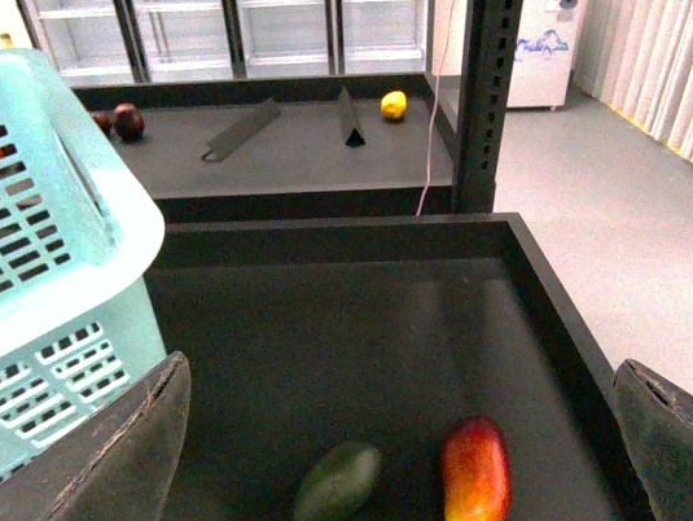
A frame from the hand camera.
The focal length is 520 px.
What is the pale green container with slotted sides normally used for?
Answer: Holding or carrying items
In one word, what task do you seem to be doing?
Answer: Sorting
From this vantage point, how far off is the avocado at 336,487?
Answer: 46.1 cm
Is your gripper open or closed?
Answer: Wide open
